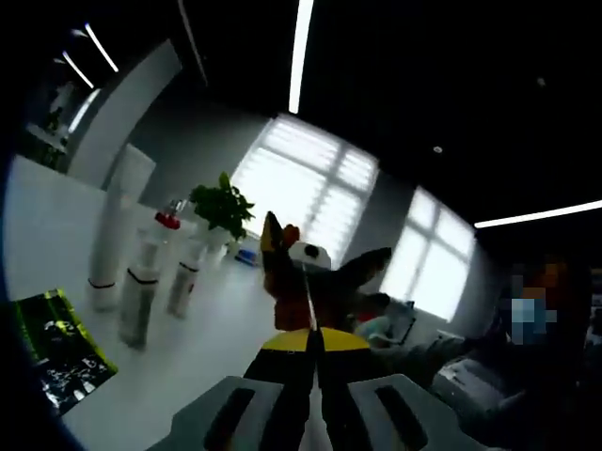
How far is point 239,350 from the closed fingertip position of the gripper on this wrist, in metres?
0.19

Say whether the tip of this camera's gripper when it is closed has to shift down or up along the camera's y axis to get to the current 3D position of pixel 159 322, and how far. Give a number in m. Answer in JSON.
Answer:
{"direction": "down", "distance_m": 0.060}

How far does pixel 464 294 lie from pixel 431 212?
1589mm

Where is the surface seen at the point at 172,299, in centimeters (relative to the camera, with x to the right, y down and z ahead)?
(-18.8, 8.5, 21.5)

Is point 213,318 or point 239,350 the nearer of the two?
point 239,350

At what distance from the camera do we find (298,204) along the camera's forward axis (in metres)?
2.40

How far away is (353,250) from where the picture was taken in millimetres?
2405

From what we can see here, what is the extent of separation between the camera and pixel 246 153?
7.522ft

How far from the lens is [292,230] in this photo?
1.36 m

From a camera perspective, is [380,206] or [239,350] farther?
[380,206]

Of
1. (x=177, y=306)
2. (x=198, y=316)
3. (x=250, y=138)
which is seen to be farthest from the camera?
(x=250, y=138)

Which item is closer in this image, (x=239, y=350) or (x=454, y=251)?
(x=239, y=350)

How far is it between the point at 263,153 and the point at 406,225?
2141mm

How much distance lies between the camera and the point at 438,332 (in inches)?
95.02

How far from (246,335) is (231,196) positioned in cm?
79.2

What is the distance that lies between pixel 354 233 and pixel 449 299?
6.559 ft

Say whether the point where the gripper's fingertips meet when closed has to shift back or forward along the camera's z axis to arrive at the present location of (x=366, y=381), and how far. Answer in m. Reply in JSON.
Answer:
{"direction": "back", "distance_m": 0.068}

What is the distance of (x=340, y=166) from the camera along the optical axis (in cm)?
250.7

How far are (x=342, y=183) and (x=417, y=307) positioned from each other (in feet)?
6.70

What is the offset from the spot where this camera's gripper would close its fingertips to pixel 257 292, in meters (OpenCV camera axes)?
(-0.168, 0.126, 0.479)

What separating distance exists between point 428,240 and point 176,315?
3017 mm

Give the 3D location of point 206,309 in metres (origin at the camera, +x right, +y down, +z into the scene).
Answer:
(-0.187, 0.130, 0.307)

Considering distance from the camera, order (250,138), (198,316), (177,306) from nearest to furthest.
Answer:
(177,306) < (198,316) < (250,138)

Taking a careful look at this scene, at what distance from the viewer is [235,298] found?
448mm

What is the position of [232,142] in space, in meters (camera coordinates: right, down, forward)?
(-1.026, -1.249, 2.272)

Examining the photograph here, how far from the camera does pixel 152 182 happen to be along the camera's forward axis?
206.1cm

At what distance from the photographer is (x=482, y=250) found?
8.942 feet
